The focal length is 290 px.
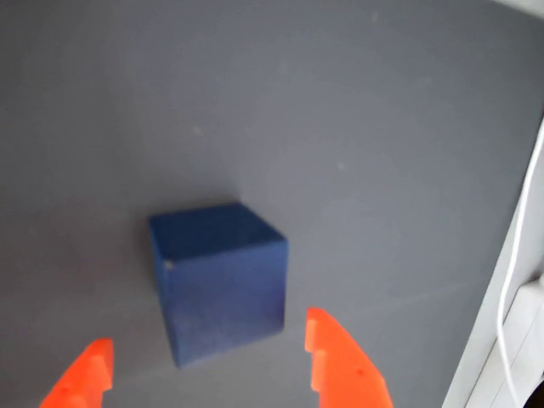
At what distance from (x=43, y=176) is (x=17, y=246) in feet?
0.14

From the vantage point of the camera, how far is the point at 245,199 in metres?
0.20

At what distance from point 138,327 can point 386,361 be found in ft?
0.83

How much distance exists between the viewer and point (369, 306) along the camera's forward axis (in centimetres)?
27.5

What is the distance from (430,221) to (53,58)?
0.951 ft

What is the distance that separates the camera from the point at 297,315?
246mm

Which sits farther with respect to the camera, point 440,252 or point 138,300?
point 440,252

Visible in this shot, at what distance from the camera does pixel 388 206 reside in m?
0.24

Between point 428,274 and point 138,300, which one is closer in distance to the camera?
point 138,300

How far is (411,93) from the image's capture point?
0.22 metres

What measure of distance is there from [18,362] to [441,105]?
13.39 inches

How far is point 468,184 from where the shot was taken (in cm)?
27.0

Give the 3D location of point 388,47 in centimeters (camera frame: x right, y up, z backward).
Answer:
(7.8, 10.7, -19.7)

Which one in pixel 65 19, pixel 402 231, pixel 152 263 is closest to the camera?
pixel 65 19

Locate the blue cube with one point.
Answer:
[219,275]

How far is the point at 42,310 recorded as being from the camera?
0.566ft

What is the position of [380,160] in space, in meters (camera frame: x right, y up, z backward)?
(0.084, 0.036, -0.225)

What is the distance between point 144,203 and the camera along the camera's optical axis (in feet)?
0.57
